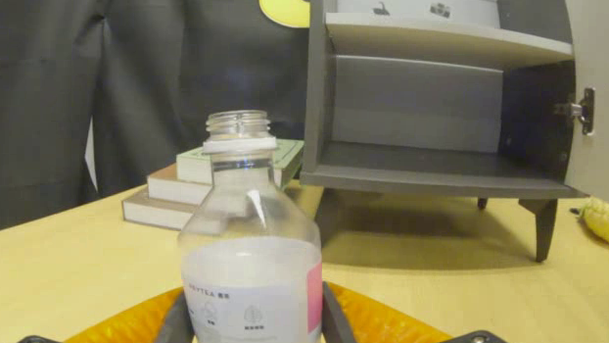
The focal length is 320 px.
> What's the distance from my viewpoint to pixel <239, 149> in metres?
0.120
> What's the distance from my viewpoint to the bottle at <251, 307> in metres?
0.108
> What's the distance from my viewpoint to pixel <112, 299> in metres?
0.284
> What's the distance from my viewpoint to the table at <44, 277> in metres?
0.274
